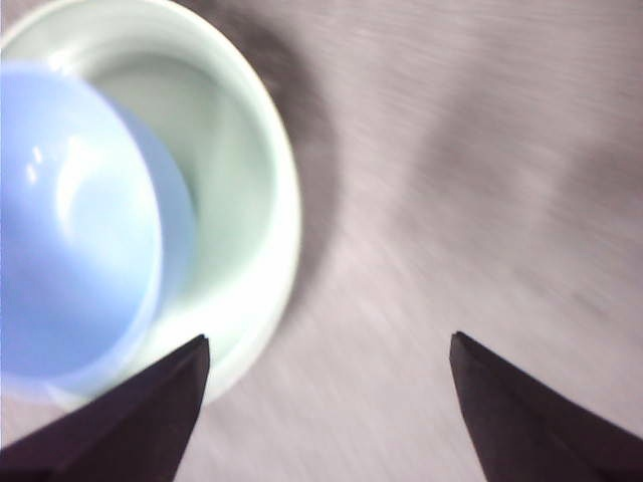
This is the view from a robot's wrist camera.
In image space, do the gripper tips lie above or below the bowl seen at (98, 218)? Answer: Below
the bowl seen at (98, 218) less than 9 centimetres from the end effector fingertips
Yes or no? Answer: No
